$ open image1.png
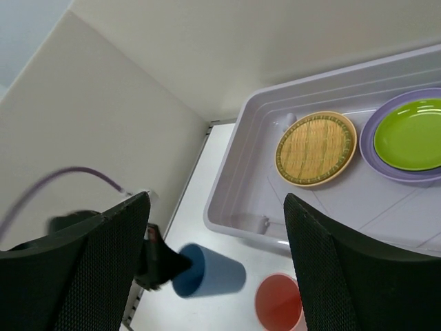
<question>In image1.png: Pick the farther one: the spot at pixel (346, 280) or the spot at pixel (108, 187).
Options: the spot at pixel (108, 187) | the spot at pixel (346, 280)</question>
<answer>the spot at pixel (108, 187)</answer>
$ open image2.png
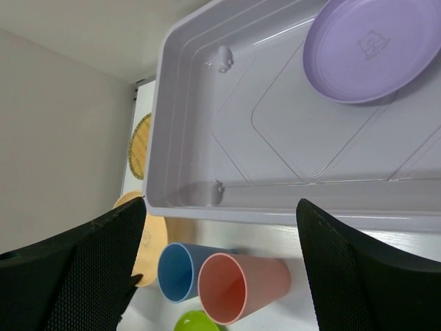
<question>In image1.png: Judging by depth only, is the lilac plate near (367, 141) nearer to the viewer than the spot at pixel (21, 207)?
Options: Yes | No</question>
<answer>Yes</answer>
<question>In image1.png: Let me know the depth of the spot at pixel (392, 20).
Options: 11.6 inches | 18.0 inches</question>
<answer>18.0 inches</answer>
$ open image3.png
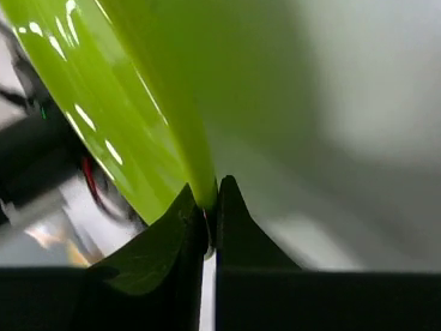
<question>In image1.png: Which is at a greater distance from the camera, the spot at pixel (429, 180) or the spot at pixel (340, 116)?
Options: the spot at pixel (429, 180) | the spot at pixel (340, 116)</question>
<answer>the spot at pixel (340, 116)</answer>
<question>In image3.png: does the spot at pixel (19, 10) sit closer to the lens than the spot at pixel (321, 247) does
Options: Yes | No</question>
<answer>No</answer>
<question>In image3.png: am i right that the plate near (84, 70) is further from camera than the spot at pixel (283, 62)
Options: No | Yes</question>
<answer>Yes</answer>
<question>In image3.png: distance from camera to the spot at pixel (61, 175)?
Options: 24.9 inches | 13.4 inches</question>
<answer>13.4 inches</answer>
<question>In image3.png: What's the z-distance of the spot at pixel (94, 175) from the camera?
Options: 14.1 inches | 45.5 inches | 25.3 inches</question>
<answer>14.1 inches</answer>
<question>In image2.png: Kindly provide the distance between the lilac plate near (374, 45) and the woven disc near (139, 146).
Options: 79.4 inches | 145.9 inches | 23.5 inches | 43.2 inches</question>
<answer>23.5 inches</answer>
